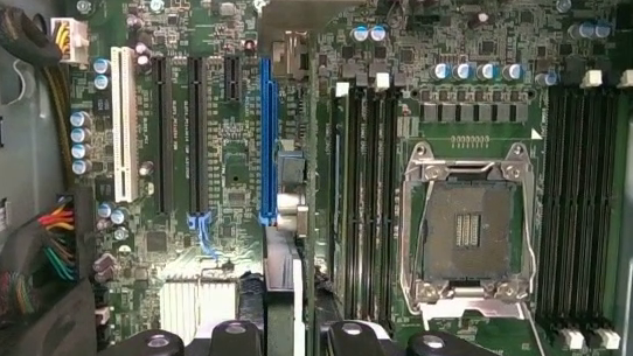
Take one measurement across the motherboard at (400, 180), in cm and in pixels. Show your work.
True size ≈ 31.6 cm
Edges: (77, 180), (621, 180)
Apparent size = 621 − 77 = 544 px
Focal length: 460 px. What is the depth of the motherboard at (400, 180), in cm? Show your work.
Depth = focal length × true size ÷ apparent size = 460 × 31.6 ÷ 544 = 26.7 cm
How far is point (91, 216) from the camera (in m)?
0.261
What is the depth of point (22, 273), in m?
0.203
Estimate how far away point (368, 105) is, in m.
0.259
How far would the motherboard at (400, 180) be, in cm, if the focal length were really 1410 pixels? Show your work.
Depth = focal length × true size ÷ apparent size = 1410 × 31.6 ÷ 544 = 81.9 cm
